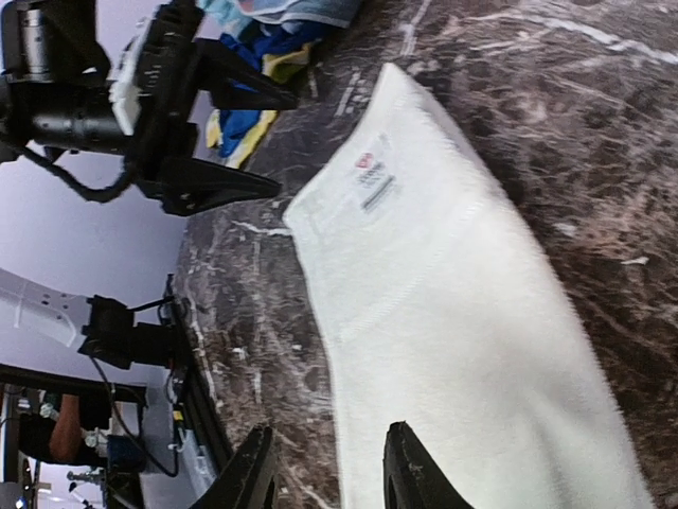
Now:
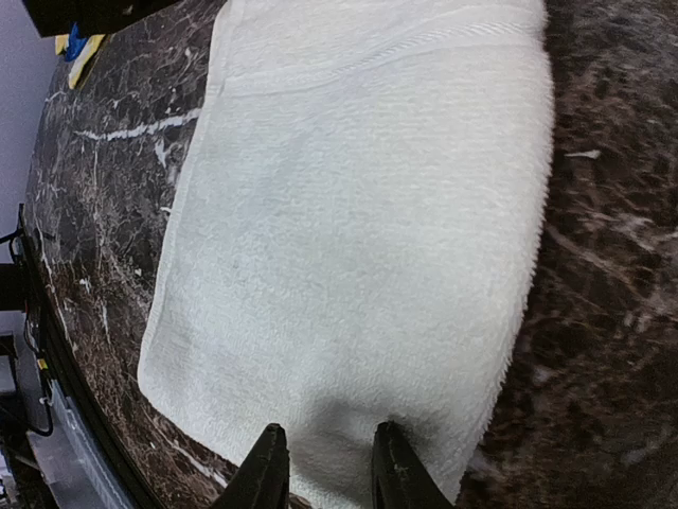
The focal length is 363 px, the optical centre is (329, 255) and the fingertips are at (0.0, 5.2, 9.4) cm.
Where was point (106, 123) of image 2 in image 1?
[267, 219]
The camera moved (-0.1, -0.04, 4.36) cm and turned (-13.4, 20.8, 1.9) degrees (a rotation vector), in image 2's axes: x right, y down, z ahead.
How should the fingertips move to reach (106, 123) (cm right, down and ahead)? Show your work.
In image 1: (267, 219)
Lens distortion: too large to triangulate
Estimated depth ≈ 22.4 cm
Right of the camera ≈ -16.6 cm
Down from the camera ≈ -9.8 cm
Offset = (right, down, depth) - fingertips = (-16.6, -9.8, 22.4) - (0.0, 5.2, 9.4) = (-16.6, -15.0, 13.0) cm
Between the fingers? no
